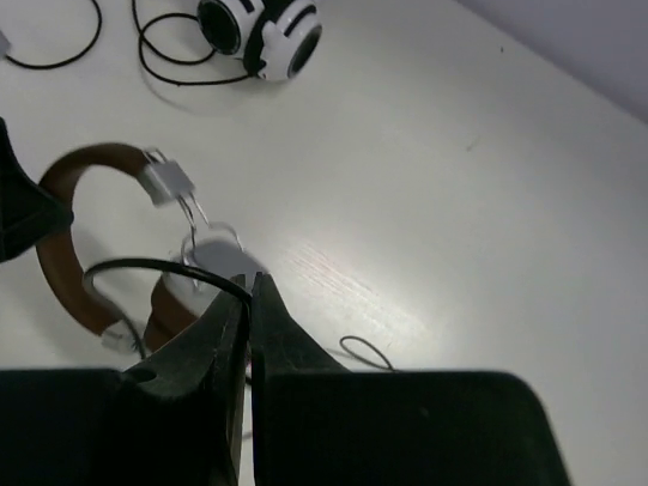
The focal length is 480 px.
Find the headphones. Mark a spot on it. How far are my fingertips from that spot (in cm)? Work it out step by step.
Where the fingertips would meet: at (251, 283), depth ≈ 14.9 cm
Headphones: at (264, 28), depth ≈ 48.4 cm
Ahead = object depth − fingertip depth = 48.4 − 14.9 = 33.5 cm
Right of the fingertips ≈ 0.1 cm
Down from the fingertips ≈ -21.9 cm
Distance = √(ahead² + right² + down²) = √(33.5² + 0.1² + (-21.9)²) = 40.0 cm
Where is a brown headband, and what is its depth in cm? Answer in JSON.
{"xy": [107, 152], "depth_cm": 32.1}
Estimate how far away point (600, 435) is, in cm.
50.4
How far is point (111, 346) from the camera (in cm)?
36.8
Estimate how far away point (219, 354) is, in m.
0.084
